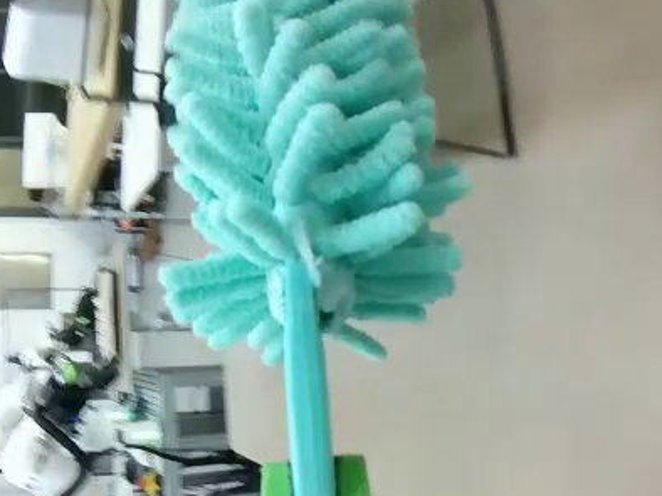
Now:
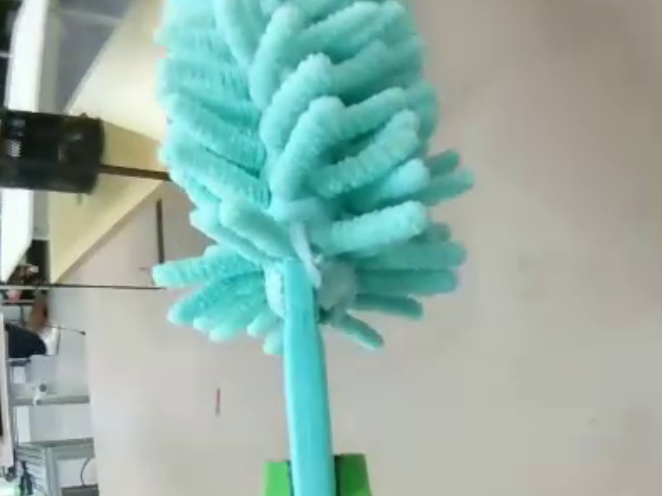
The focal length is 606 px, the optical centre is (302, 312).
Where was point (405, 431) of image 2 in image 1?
[571, 389]
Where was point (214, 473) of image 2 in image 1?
[362, 413]
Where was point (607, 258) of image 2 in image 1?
out of view
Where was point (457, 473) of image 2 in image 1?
[619, 433]
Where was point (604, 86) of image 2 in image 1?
out of view
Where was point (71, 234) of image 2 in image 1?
hidden
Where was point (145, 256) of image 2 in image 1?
hidden
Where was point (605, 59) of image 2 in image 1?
out of view
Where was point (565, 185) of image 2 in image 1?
out of view
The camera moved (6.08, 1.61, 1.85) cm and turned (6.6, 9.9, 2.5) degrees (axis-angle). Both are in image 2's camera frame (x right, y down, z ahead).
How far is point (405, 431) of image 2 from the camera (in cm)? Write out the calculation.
Same point in image 1: (571, 389)
Lens distortion: too large to triangulate
Depth by eye ≈ 46.1 cm
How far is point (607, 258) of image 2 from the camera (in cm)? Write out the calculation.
Same point in image 1: out of view, so can't triangulate
Depth by eye ≈ 32.3 cm
